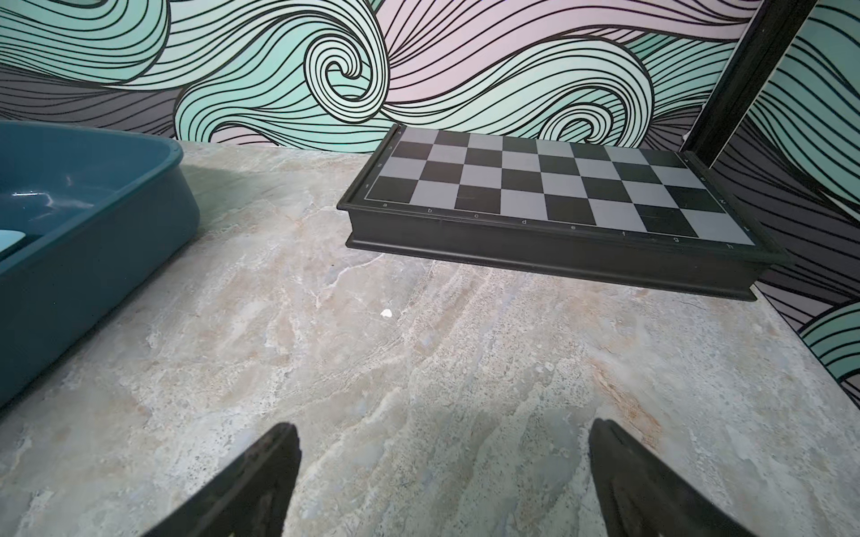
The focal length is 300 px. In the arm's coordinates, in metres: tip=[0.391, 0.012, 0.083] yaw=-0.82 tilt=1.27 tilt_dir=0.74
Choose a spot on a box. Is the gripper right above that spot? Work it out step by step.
Box: pixel (93, 260)
Spot straight below the gripper: (433, 498)
Error right in the picture: about -0.220 m
Error up in the picture: about 0.106 m
Picture right, in the arm's axes = (cos(yaw), sin(yaw)) = (cos(-0.82), sin(-0.82)) = (0.682, -0.731)
Picture up, in the arm's axes = (-sin(yaw), cos(yaw)) = (0.731, 0.682)
Move = error right * picture right + error up * picture up = -0.220 * (0.682, -0.731) + 0.106 * (0.731, 0.682) = (-0.073, 0.233) m
Target = tip + move = (0.391, 0.012) + (-0.073, 0.233) = (0.318, 0.245) m
Distance to move = sqrt((-0.073)^2 + 0.233^2) = 0.244 m
Lined up (within 0.02 m)? 0.244 >= 0.02, so no
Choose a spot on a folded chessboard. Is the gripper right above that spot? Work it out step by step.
Folded chessboard: pixel (558, 194)
Spot straight below the gripper: (433, 498)
Error right in the picture: about 0.112 m
Error up in the picture: about 0.212 m
Picture right, in the arm's axes = (cos(yaw), sin(yaw)) = (cos(-0.82), sin(-0.82)) = (0.682, -0.731)
Picture up, in the arm's axes = (-sin(yaw), cos(yaw)) = (0.731, 0.682)
Move = error right * picture right + error up * picture up = 0.112 * (0.682, -0.731) + 0.212 * (0.731, 0.682) = (0.231, 0.063) m
Target = tip + move = (0.391, 0.012) + (0.231, 0.063) = (0.622, 0.075) m
Distance to move = sqrt(0.231^2 + 0.063^2) = 0.239 m
Lined up (within 0.02 m)? 0.239 >= 0.02, so no
